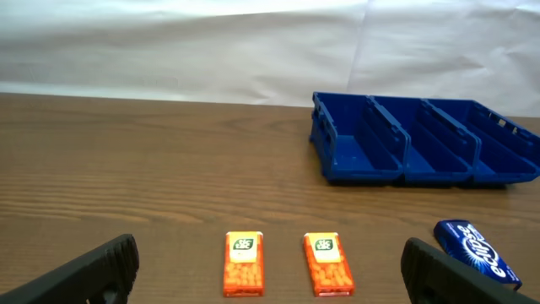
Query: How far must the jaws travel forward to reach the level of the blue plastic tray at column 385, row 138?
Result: 301 millimetres.
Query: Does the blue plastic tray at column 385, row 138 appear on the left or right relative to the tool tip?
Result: Going by the photo, right.
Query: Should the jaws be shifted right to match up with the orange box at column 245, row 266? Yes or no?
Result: No
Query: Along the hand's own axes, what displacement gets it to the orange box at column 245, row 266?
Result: It's 25 millimetres to the left, 136 millimetres down and 110 millimetres forward.
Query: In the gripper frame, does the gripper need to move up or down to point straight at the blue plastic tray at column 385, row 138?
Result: The gripper should go down.
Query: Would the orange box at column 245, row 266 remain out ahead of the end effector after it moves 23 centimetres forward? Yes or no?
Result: No
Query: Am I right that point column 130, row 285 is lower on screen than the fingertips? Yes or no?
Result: Yes.
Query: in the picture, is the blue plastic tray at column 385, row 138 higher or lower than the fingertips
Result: The blue plastic tray at column 385, row 138 is higher in the picture.
